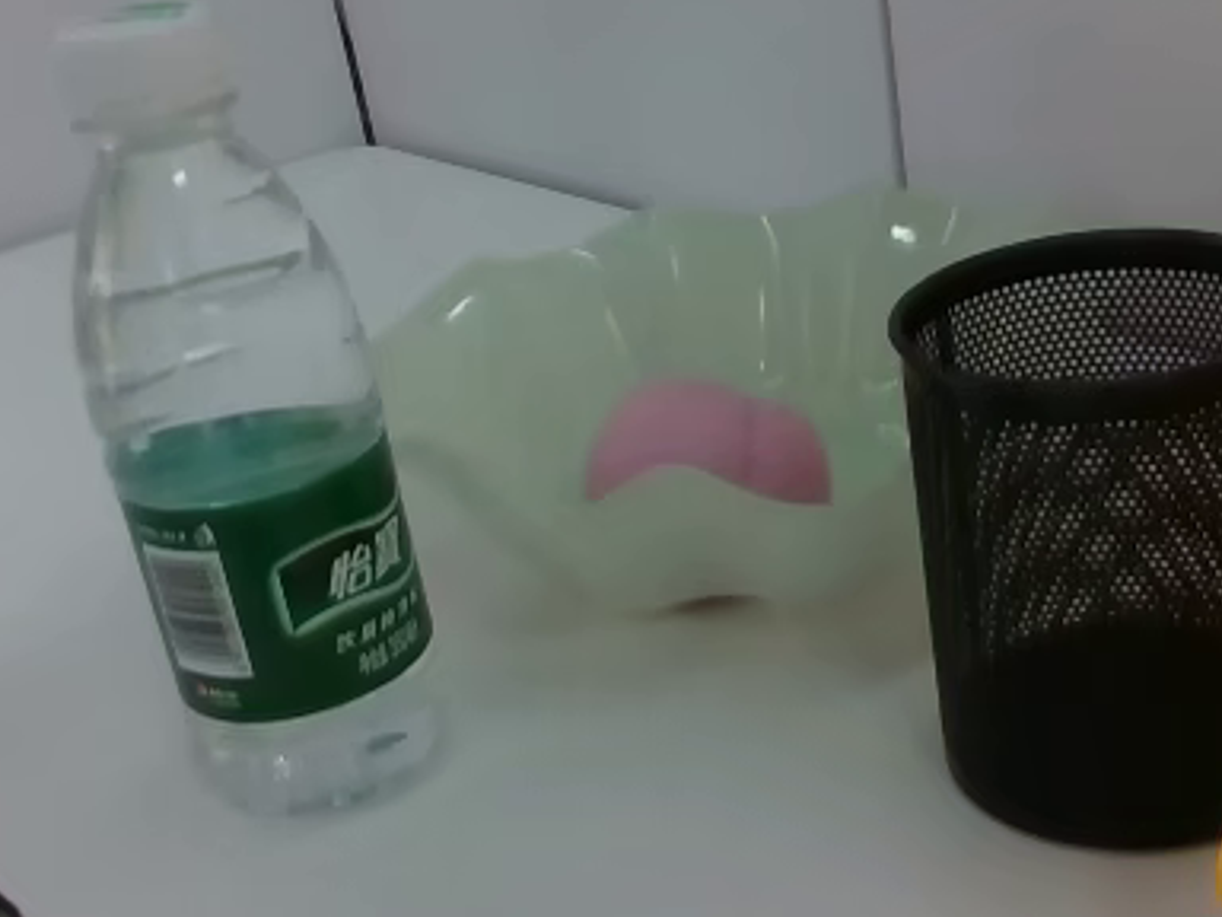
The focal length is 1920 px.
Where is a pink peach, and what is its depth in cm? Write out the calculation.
Position in the image: (708, 450)
Edge pixels: (597, 438), (820, 444)
Size in the image = √((820 − 597)² + (444 − 438)²) = 223 px
True size ≈ 5.7 cm
Distance = focal length × true size ÷ size in the image = 1920 × 5.7 ÷ 223 = 49.1 cm
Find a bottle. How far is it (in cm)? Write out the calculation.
Position in the image: (262, 511)
Edge pixels: (130, 18), (344, 804)
Size in the image = √((344 − 130)² + (804 − 18)²) = 815 px
True size ≈ 17.7 cm
Distance = focal length × true size ÷ size in the image = 1920 × 17.7 ÷ 815 = 41.7 cm
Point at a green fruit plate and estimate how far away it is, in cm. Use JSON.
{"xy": [520, 355], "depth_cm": 58.8}
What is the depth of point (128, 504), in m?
0.415
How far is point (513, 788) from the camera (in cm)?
43.9
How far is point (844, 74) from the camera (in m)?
0.696
